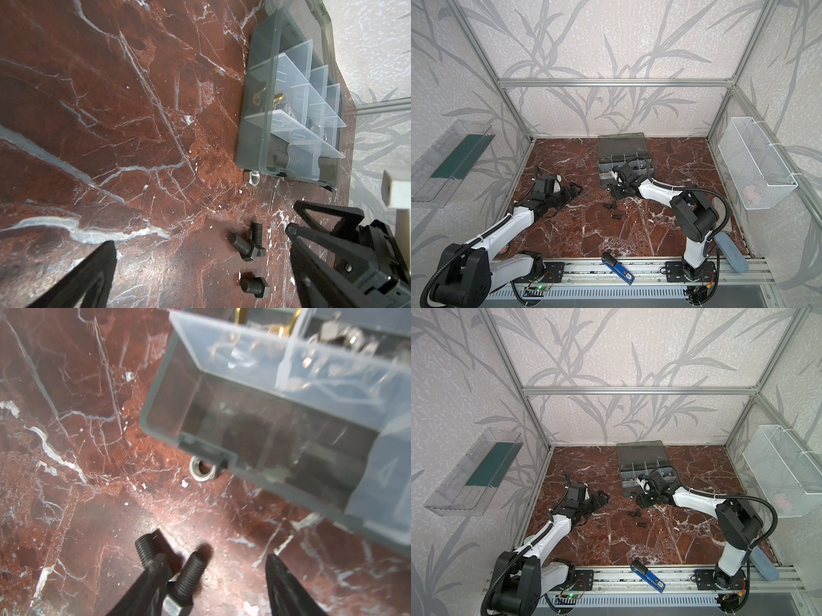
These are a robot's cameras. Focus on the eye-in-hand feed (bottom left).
Should the TCP slide left or right to align with the case near x=267, y=442? Tell me briefly. Going by the photo, right.
Robot, how far forward along the tool axis is the silver nut near x=203, y=470 from your fingertips? Answer in a sentence. I'd say 2.9 in.
How far must I push the gripper forward so the fingertips line up with the case near x=267, y=442? Tell me briefly. Around 2.8 in to go.
how much do we translate the arm in the plane at right angles to the fingers to target the silver nut near x=203, y=470
Answer in a sentence. Go 0.3 in left and 0.5 in up.
